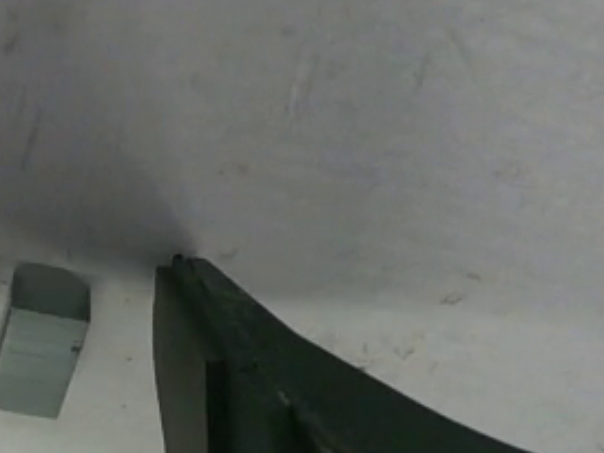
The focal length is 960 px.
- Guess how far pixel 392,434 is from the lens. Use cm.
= 8.2
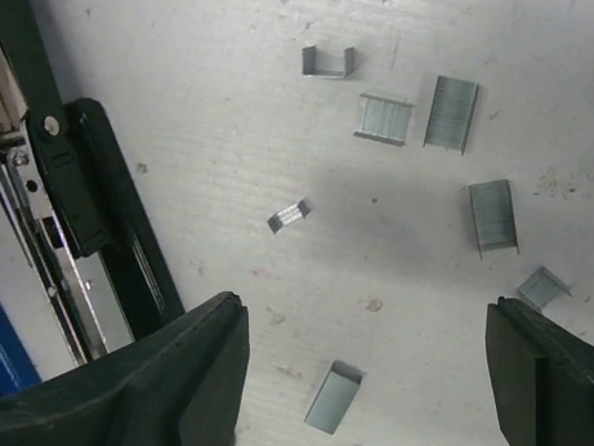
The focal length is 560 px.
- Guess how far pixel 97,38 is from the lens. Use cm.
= 19.3
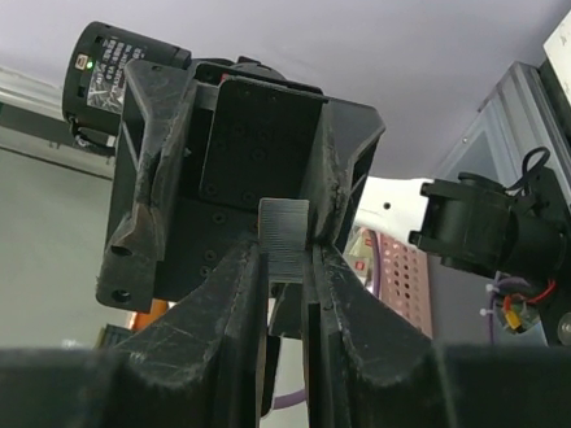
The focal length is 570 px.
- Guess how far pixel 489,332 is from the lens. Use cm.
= 63.2
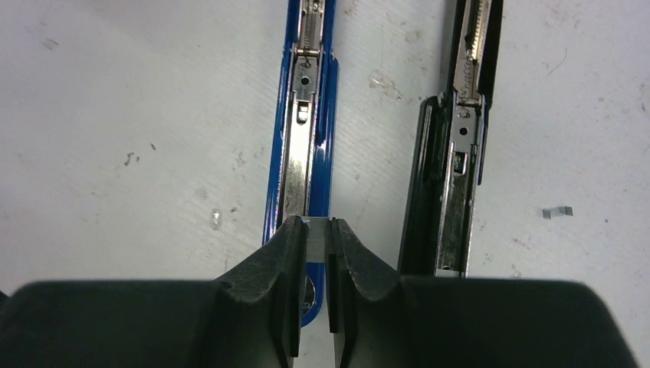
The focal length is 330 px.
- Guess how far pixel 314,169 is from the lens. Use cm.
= 17.4
